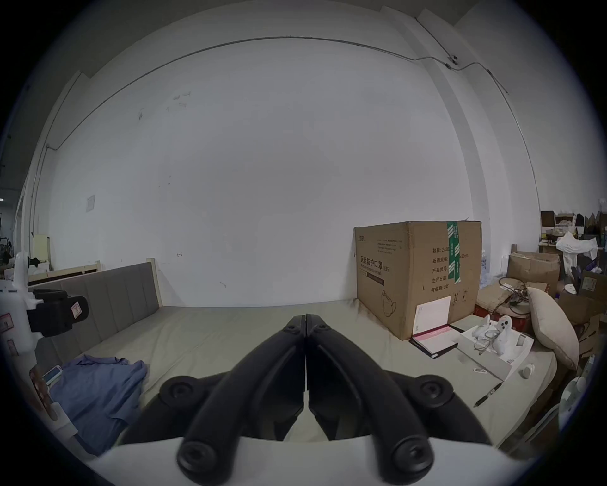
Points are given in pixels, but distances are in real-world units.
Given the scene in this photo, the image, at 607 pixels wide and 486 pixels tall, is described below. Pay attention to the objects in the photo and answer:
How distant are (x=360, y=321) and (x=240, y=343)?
598 millimetres

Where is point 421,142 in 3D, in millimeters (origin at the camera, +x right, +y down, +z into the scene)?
(1066, -906, 1220)

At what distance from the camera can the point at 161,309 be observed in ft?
3.295

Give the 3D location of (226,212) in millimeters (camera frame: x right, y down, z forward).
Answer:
(-518, -205, 1127)

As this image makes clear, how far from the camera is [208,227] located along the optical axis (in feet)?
3.669

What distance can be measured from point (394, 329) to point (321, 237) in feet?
2.373

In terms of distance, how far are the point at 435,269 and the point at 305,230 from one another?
805 millimetres

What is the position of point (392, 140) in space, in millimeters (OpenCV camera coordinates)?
(730, -843, 1200)

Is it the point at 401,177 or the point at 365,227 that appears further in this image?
the point at 401,177

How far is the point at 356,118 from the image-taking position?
1.168 meters

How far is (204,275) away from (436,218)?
188.9 cm

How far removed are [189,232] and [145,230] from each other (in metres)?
0.445

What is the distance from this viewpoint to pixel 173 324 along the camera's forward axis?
0.801 m

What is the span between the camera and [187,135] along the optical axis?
1.065m

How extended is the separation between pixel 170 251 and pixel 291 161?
1.091 metres

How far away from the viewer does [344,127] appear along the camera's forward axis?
3.831ft

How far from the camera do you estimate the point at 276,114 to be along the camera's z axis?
3.688ft

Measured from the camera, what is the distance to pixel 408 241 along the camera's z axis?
1.985 feet

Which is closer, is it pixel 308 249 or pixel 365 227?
pixel 365 227

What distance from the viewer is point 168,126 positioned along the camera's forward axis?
1038 millimetres

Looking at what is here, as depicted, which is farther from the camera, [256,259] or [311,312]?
[256,259]
